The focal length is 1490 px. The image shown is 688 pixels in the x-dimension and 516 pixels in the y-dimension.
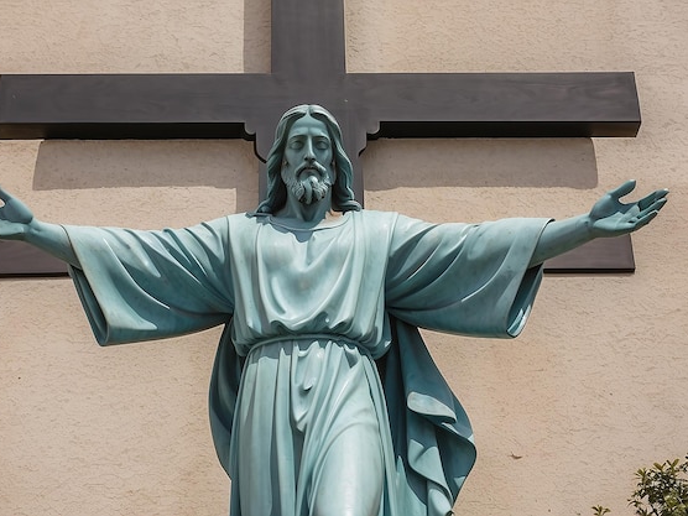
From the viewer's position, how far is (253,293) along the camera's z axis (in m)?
4.40

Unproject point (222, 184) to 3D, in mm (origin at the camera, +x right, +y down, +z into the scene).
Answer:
(-554, -332, 6757)

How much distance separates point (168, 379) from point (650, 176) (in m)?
2.38

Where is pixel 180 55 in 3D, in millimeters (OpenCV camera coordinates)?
(-784, -971, 7106)

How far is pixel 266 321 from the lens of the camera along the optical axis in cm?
431

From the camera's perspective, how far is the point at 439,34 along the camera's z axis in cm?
717

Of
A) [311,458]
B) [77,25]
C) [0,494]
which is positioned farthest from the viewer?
[77,25]

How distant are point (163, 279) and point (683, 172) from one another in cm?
316

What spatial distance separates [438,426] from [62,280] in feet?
8.43

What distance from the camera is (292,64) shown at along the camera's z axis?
269 inches

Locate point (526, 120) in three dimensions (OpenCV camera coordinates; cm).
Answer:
(83, -63, 678)

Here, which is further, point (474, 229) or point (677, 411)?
point (677, 411)

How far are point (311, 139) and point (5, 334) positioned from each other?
7.48ft

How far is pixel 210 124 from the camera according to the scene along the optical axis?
6.74 m

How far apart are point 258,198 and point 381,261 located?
91.4 inches

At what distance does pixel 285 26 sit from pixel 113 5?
0.90 m

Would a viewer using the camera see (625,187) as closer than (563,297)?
Yes

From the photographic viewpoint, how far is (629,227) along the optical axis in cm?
414

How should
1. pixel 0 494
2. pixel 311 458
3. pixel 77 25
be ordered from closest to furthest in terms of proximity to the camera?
pixel 311 458, pixel 0 494, pixel 77 25

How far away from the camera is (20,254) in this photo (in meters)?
6.47

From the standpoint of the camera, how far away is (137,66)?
707cm

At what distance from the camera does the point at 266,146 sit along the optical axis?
659cm

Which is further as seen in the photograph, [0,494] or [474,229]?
[0,494]
